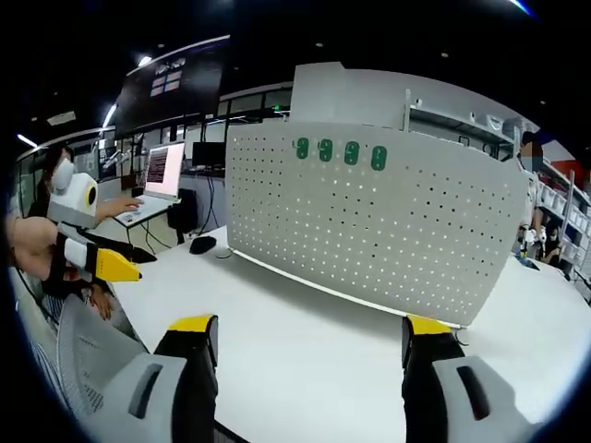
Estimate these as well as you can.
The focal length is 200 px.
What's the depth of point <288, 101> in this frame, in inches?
128.3 inches
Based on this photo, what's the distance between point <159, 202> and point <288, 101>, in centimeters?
355.5 centimeters
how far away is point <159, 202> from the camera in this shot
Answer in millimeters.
630 millimeters
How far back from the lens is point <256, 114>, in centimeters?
361.1 centimeters
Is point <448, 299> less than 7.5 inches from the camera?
No
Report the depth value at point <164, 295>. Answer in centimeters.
34.7 centimeters
